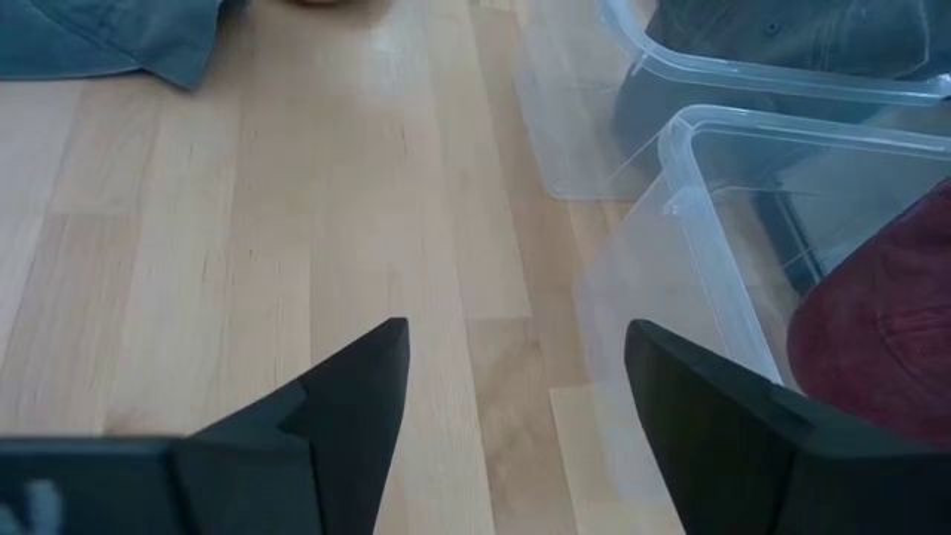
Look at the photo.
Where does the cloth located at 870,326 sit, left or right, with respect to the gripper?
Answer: Right
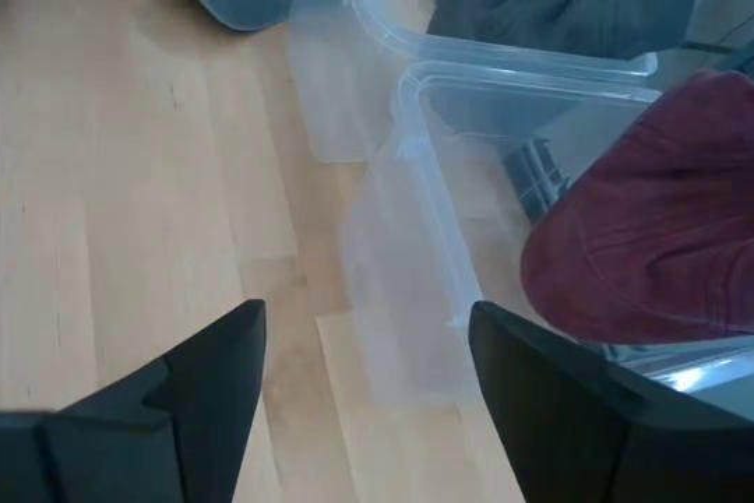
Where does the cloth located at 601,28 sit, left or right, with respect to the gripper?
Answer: Right
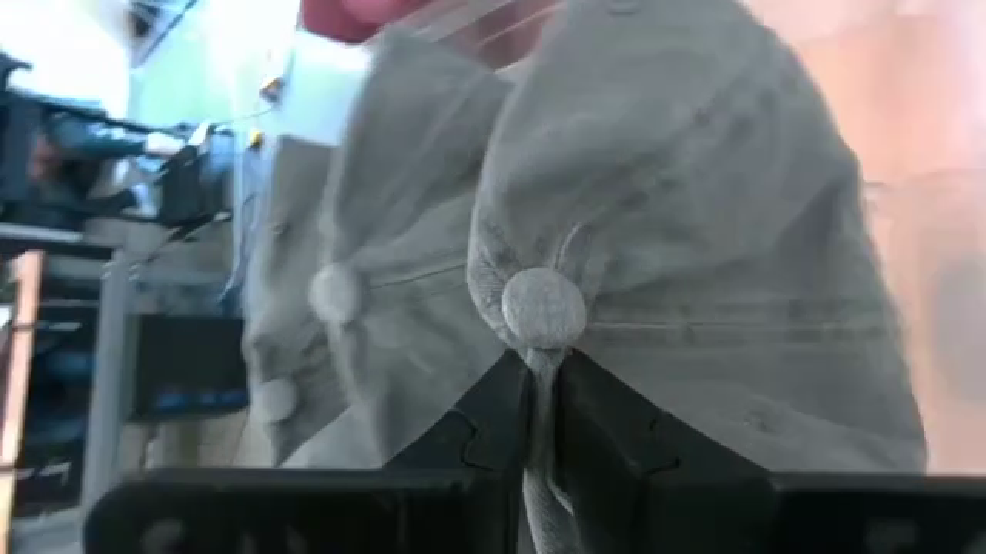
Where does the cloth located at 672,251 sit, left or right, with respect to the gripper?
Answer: Right
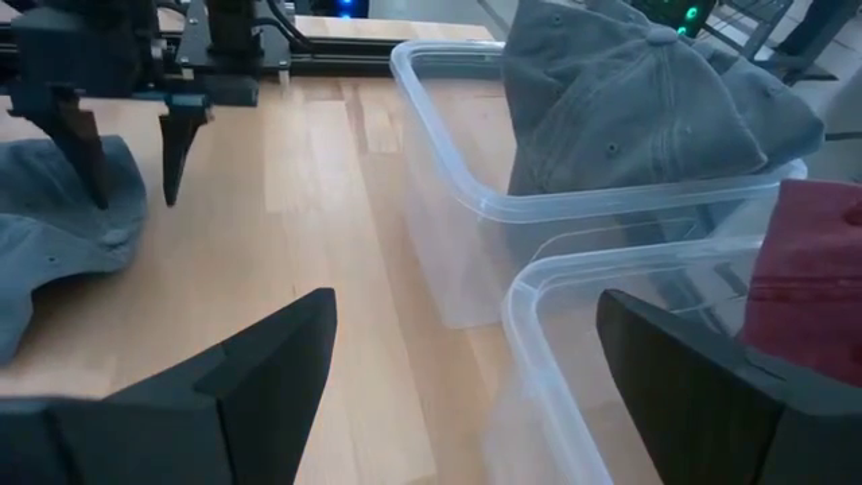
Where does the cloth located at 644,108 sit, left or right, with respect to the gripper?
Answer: Right
